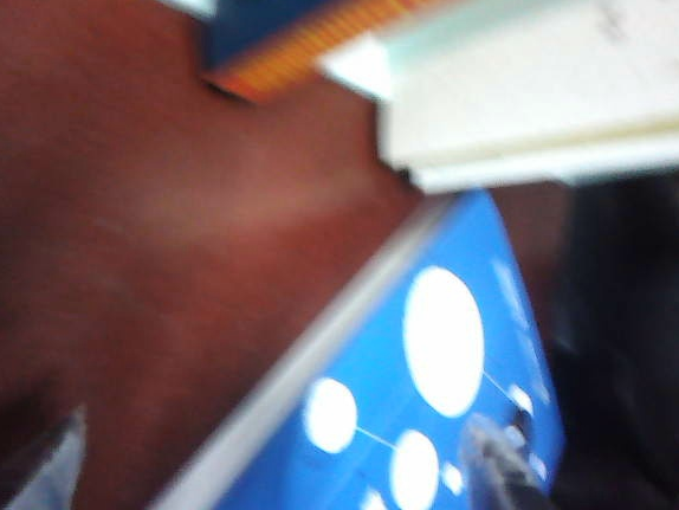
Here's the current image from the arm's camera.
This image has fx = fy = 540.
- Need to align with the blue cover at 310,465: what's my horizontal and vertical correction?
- Right: 0.4 cm and down: 6.6 cm
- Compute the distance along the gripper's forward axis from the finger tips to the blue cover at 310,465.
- 4.5 cm
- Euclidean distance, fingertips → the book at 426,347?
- 14.1 cm
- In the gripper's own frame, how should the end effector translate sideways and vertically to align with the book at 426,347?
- Right: 5.1 cm and down: 7.4 cm
